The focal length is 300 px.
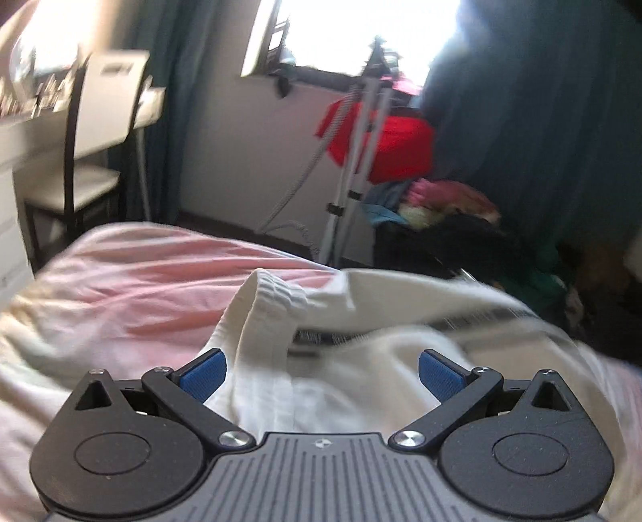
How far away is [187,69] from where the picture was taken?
1162 mm

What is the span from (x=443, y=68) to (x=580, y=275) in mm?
1135

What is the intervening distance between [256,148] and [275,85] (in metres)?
0.34

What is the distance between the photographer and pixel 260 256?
31.0 centimetres

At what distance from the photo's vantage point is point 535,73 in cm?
81.7

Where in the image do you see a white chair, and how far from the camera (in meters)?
[100,121], 0.752 meters

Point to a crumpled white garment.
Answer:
(361,345)

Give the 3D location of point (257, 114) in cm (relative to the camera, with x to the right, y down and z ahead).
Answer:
(-33.0, -81.1, 129.9)

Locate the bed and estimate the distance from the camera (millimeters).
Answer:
(133, 281), 242 millimeters

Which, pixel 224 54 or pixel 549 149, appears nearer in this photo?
pixel 549 149

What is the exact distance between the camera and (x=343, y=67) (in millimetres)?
1201

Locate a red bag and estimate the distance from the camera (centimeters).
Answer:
(385, 145), 92.2 centimeters

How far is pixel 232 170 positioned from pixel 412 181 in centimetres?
91.6

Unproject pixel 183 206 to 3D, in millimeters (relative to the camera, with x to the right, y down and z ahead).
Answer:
(-836, -435, 1616)

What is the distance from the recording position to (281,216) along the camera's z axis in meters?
1.51

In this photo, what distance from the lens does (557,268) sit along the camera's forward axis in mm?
819

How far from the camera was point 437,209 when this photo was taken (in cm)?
96.8

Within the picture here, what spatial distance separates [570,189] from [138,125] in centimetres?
206.0

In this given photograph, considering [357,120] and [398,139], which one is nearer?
[357,120]

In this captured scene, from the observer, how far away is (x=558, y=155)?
3.204ft

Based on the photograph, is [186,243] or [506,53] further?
[506,53]
